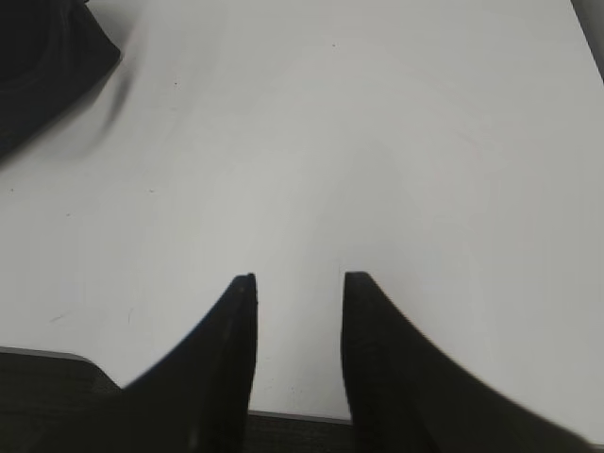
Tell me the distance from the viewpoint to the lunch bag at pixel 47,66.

403 mm

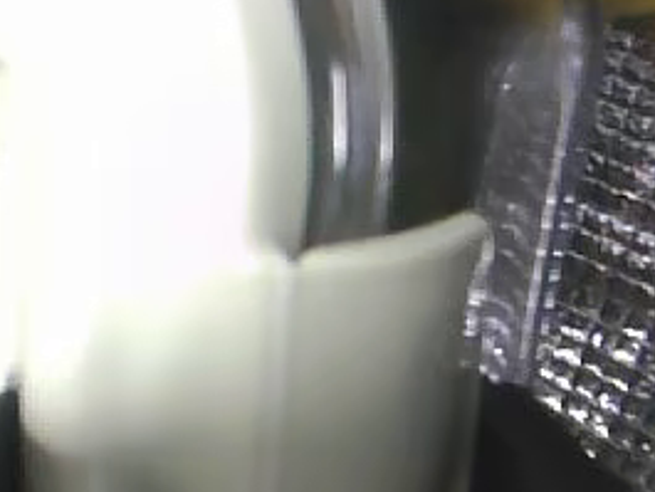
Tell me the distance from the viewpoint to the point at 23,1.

95 mm

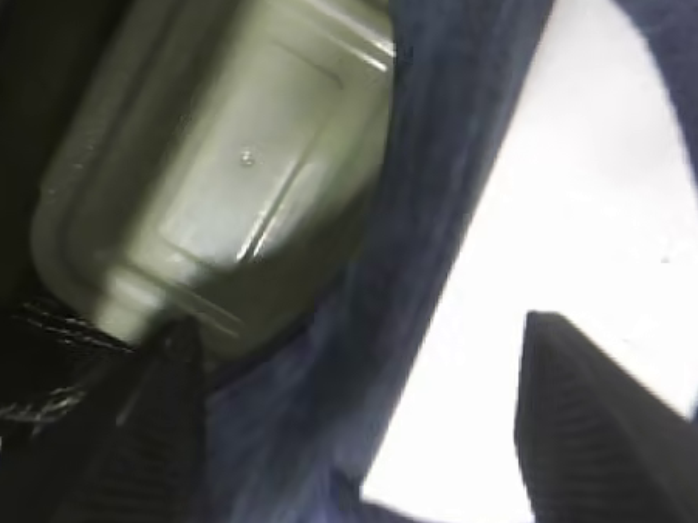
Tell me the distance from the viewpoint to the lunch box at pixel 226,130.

233 mm

